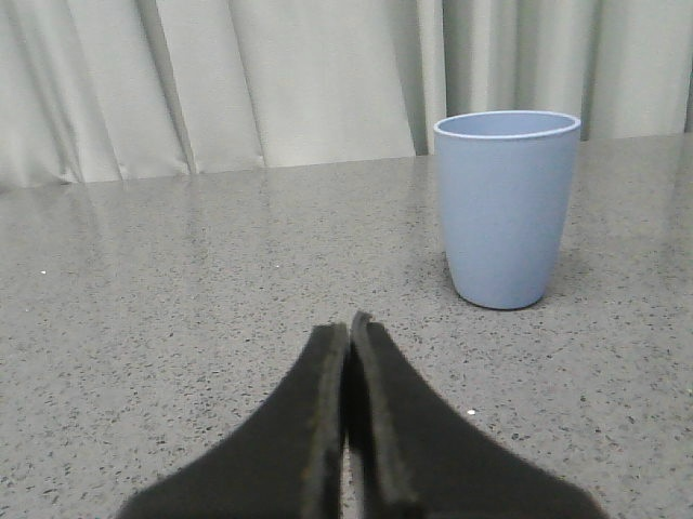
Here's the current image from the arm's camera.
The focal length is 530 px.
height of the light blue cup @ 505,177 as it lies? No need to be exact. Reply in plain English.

Its top is 0.11 m up.

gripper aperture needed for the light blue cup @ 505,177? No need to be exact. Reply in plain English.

Best guess: 0.07 m.

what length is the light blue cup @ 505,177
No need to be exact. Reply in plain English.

Around 0.12 m, longest side.

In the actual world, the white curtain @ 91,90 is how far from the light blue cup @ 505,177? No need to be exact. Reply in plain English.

That's roughly 0.54 m.

